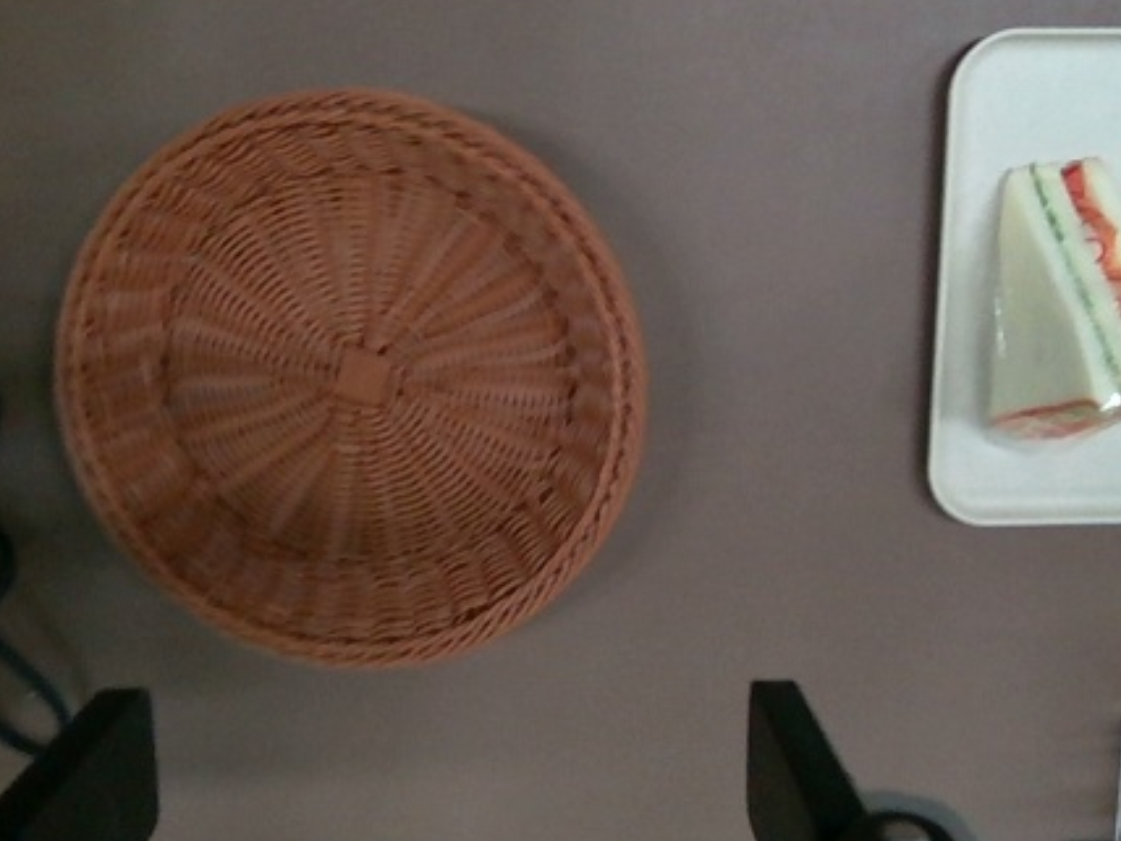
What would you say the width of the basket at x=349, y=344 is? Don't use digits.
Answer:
twenty-nine centimetres
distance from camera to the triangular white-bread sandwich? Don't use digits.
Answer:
fifty centimetres
